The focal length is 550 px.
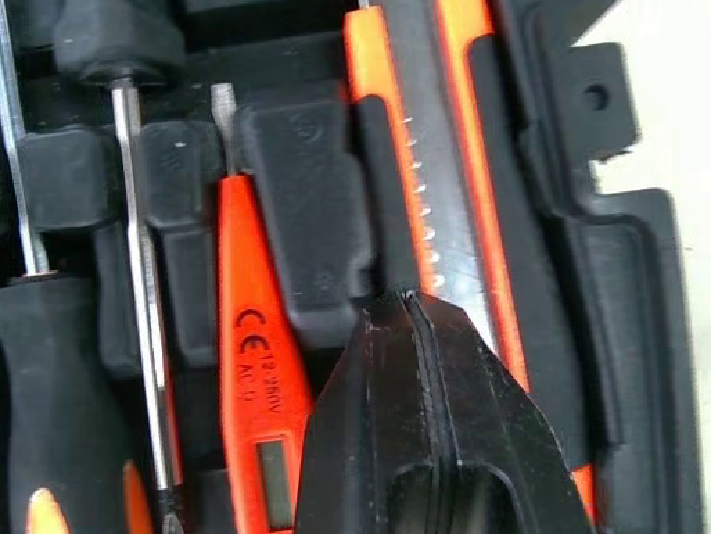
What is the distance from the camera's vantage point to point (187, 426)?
0.340ft

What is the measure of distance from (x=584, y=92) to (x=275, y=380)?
74 mm

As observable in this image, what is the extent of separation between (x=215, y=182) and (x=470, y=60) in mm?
52

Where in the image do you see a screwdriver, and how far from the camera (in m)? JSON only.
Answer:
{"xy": [65, 422], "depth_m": 0.098}

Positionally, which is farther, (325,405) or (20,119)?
(20,119)

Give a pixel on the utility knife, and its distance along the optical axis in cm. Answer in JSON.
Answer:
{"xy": [424, 186], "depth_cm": 10.2}

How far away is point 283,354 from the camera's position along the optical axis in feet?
0.323

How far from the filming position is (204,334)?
10.1 cm

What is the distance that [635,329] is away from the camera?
0.094 m

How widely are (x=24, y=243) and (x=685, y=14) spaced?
0.136 m

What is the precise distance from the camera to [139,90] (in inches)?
4.29

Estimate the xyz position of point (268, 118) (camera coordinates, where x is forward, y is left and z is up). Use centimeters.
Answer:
(9.8, 1.5, 2.6)

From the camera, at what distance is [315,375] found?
10.3cm

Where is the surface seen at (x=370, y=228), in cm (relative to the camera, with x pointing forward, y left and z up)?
(9.9, -0.3, 0.7)

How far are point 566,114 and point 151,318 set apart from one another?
82 mm

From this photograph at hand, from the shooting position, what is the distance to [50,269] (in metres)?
0.105

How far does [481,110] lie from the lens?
101 millimetres

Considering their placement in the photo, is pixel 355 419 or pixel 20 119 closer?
pixel 355 419
